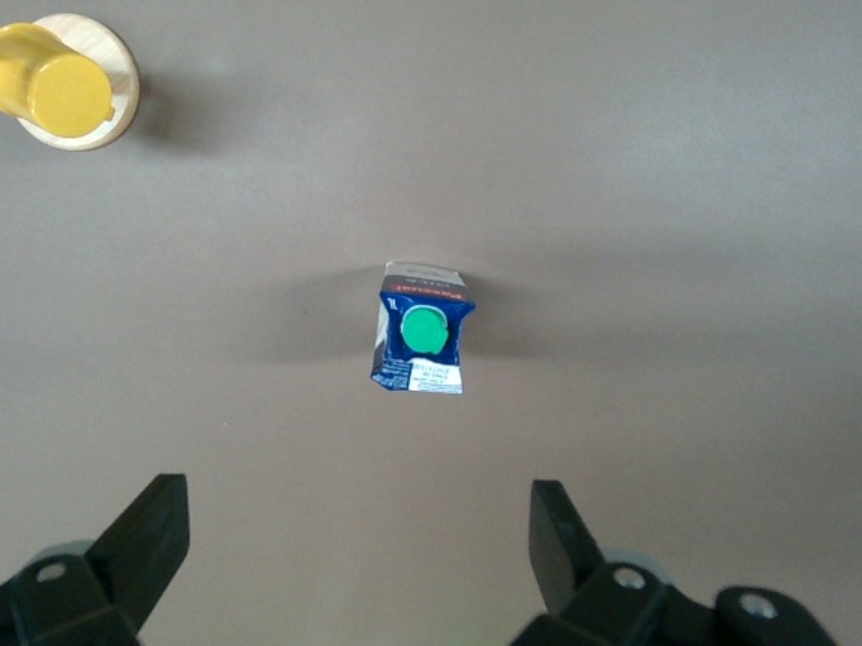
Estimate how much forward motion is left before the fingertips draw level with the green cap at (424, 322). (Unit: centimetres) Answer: About 25.3 centimetres.
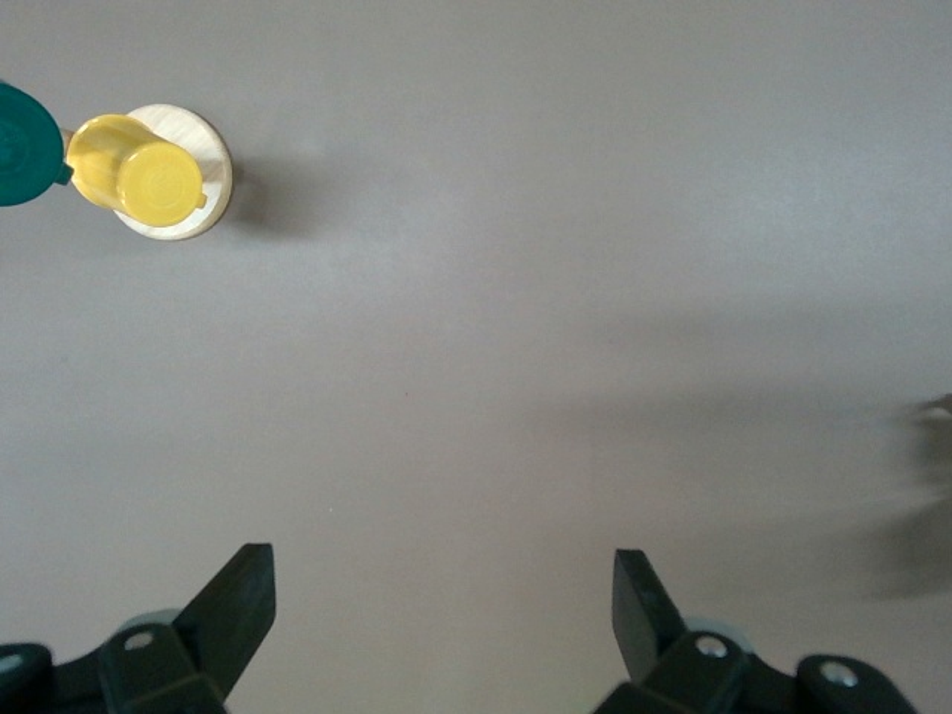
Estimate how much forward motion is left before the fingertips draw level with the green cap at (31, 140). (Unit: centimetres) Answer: About 17.0 centimetres.
